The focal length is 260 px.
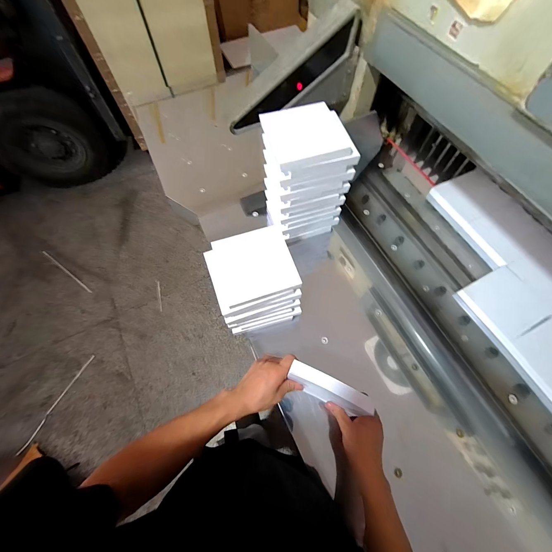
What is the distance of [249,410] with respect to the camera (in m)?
0.452

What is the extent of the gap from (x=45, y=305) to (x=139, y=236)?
0.658 metres

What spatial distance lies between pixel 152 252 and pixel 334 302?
1194 millimetres

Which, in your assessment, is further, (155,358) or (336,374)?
(336,374)

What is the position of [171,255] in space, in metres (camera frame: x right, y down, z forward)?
(-0.677, -0.130, 1.687)

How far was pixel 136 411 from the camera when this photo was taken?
1298mm

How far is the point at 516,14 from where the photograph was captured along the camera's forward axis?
38.7 cm

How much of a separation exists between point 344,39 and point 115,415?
171.4 centimetres

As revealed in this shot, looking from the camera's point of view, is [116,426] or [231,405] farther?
[116,426]

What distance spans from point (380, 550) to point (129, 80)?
223.6 cm

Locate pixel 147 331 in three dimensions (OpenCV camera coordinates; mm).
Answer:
(-725, 315, 1463)

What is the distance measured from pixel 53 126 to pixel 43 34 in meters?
0.494

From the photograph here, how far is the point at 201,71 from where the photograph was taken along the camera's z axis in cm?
167.6

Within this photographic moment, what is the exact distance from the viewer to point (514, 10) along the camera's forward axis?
1.270ft

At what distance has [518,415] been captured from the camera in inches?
31.28

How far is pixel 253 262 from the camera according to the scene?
543mm

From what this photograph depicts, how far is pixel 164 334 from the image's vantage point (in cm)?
146.3

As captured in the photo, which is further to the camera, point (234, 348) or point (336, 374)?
point (336, 374)

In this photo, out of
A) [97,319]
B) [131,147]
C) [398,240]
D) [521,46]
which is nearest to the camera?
[521,46]

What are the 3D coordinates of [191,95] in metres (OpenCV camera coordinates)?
(-0.573, -1.227, 1.763)

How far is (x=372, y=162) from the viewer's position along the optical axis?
1029mm

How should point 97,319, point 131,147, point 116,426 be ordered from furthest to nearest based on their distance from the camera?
1. point 131,147
2. point 97,319
3. point 116,426

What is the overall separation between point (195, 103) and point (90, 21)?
62.9 cm
